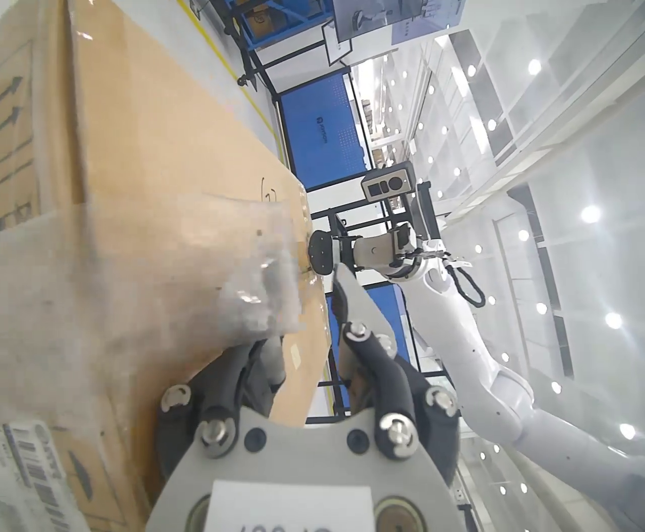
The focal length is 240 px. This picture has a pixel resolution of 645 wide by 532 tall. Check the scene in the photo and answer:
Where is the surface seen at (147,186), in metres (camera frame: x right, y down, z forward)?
(-0.058, -0.030, 0.085)

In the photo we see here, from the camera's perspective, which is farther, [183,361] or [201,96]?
[201,96]

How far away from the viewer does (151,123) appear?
0.091 m

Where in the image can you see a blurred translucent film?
(151,281)

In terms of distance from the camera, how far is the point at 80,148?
6.1 centimetres

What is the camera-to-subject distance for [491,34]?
303.5 centimetres

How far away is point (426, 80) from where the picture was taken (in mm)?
4156

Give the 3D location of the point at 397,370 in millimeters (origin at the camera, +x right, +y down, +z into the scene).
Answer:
(28, 31, 75)

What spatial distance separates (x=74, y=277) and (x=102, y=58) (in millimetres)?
71

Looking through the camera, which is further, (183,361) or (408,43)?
(408,43)

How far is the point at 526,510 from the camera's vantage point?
3.187m

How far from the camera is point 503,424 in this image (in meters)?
0.387

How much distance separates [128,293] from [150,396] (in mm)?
31

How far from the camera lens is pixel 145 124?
88 mm

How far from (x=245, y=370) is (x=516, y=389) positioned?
53.9 cm

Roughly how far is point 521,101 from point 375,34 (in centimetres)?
251.0

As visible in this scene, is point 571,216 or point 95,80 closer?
point 95,80

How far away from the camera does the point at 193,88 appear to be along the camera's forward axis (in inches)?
4.83
